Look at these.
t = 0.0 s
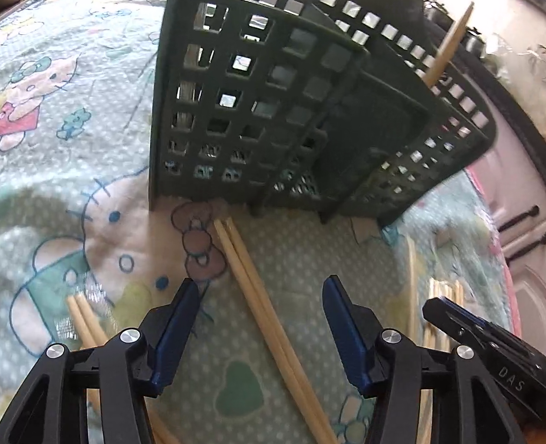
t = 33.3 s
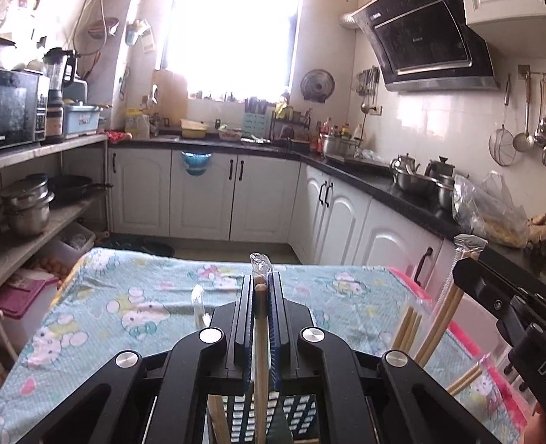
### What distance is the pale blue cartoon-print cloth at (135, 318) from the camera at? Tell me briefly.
0.373 m from the camera.

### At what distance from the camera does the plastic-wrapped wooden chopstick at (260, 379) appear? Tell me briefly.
Roughly 0.106 m from the viewpoint.

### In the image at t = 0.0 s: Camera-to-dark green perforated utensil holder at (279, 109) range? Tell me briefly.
Looks like 0.093 m.

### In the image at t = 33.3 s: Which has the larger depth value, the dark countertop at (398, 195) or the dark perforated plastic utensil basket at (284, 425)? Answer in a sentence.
The dark countertop sits farther back.

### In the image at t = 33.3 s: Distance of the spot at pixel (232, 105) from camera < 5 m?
Yes

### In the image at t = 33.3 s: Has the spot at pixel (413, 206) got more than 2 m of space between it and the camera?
No

